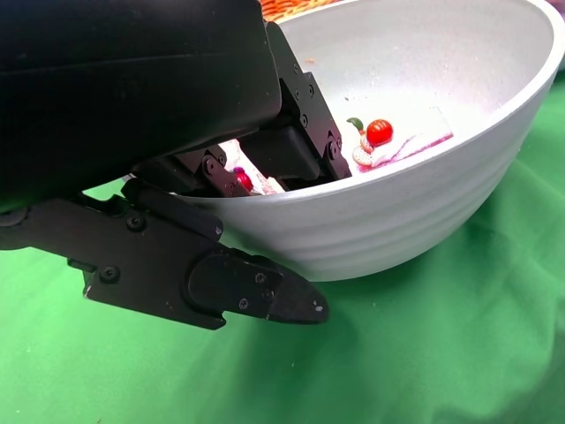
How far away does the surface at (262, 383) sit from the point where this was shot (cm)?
16.3cm or so.
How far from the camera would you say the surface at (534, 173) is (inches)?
Somewhere near 8.0in.
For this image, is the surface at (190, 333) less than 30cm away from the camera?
yes
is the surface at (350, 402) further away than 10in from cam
no
